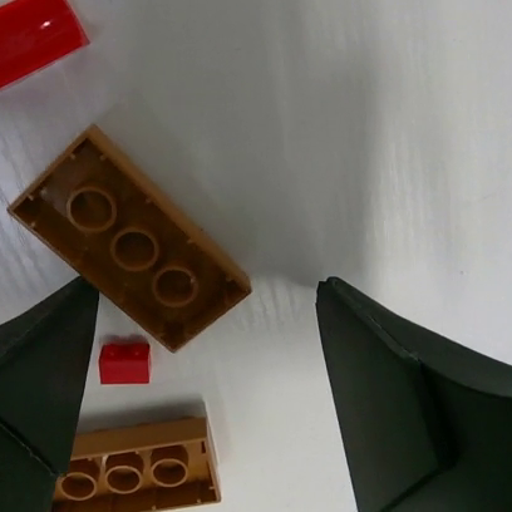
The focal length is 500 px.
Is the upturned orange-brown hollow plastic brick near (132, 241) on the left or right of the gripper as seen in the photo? From what I can see, left.
